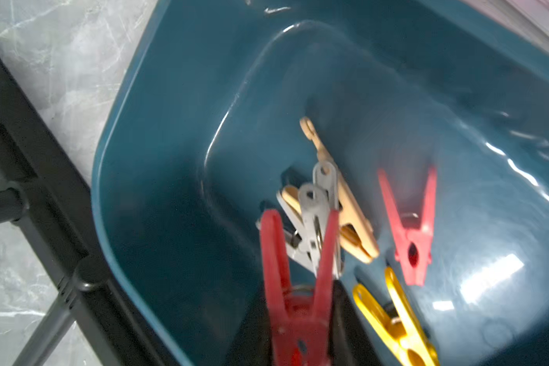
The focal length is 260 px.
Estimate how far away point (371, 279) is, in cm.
14.3
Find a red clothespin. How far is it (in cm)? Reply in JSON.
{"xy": [415, 256], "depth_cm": 13.0}
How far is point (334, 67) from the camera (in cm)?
14.0
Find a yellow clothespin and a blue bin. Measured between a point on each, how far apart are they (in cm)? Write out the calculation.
Yellow clothespin: pixel (400, 332), depth ≈ 13.3 cm
Blue bin: pixel (293, 26), depth ≈ 14.4 cm
Difference in the image plane ≈ 16.0 cm
Depth difference = 14.4 − 13.3 = 1.1 cm
Straight-line distance = √(difference in the image plane² + depth difference²) = √(16.0² + 1.1²) = 16.0 cm
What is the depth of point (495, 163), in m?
0.12
